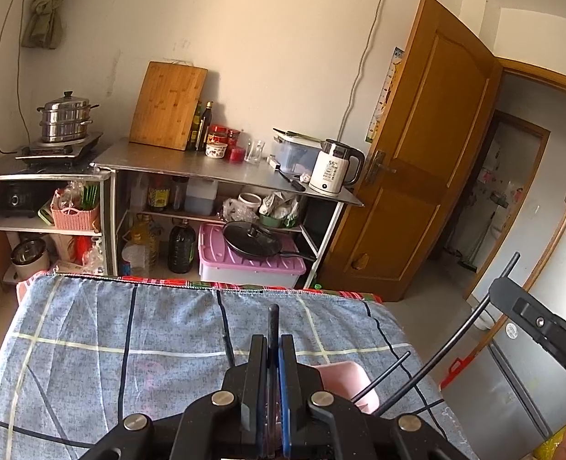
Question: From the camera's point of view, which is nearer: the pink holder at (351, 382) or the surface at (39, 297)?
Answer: Closer: the pink holder at (351, 382)

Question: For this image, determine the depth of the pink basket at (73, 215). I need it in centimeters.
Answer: About 93.8cm.

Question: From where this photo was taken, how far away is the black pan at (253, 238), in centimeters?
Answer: It's roughly 136.4cm from the lens.

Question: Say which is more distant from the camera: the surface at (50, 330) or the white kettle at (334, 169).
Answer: Looks like the white kettle at (334, 169).

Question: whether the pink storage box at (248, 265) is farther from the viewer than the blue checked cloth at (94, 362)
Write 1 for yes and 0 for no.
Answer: 1

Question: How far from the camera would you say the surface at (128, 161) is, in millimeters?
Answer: 996mm.

